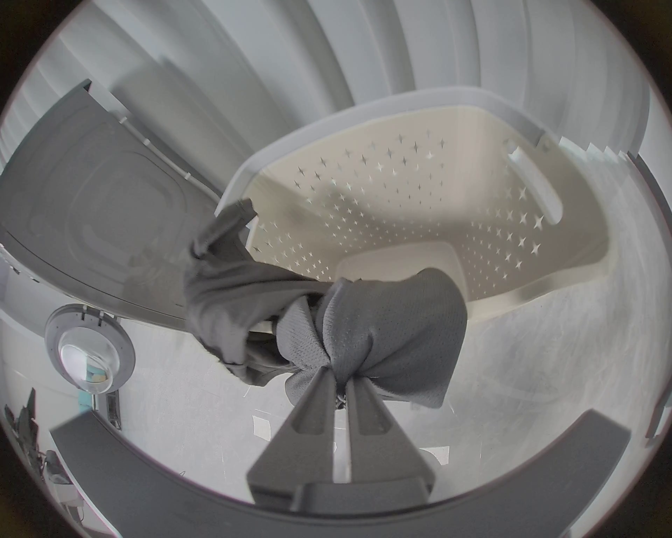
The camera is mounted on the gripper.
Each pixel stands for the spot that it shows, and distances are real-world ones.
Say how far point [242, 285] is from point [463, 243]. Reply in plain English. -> The straight-line distance between point [242, 285] and point [463, 243] is 0.418 m.
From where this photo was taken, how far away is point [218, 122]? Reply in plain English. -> Point [218, 122] lies at roughly 0.371 m from the camera.
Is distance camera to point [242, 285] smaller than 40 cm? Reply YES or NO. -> YES.
